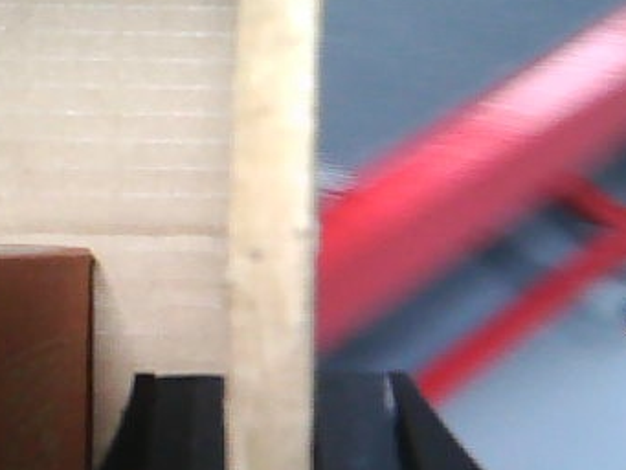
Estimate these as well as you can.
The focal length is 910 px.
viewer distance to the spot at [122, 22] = 26.0 cm
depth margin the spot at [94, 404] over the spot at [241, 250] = 15.3 cm
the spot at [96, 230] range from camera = 25.5 cm
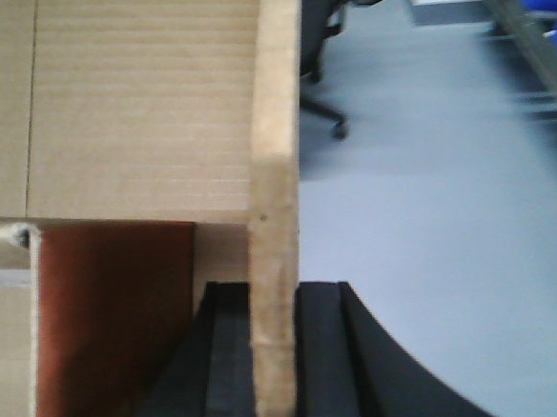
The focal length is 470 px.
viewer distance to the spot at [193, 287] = 27.0 cm
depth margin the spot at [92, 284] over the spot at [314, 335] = 3.7 cm
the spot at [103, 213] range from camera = 27.5 cm
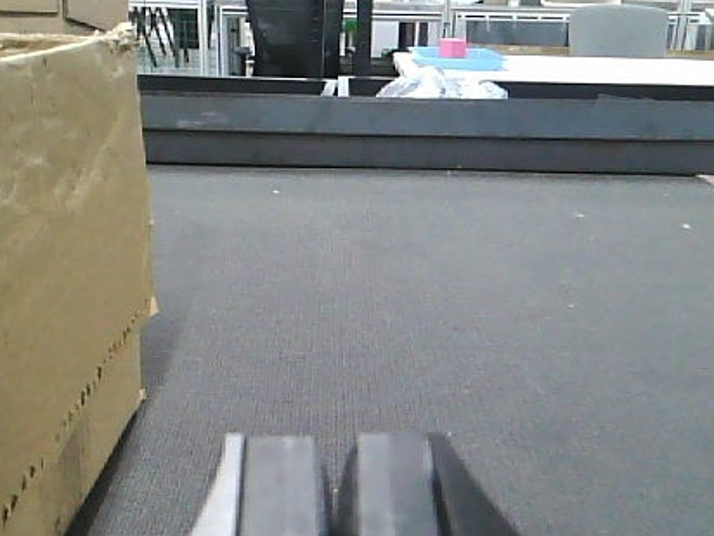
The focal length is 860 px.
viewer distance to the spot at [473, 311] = 60.7 cm
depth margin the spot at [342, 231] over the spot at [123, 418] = 36.1 cm
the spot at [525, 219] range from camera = 82.8 cm
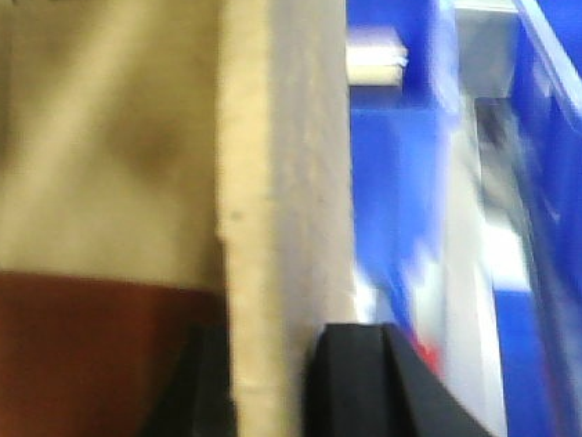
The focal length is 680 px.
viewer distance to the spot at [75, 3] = 28.3 cm
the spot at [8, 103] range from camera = 30.6 cm
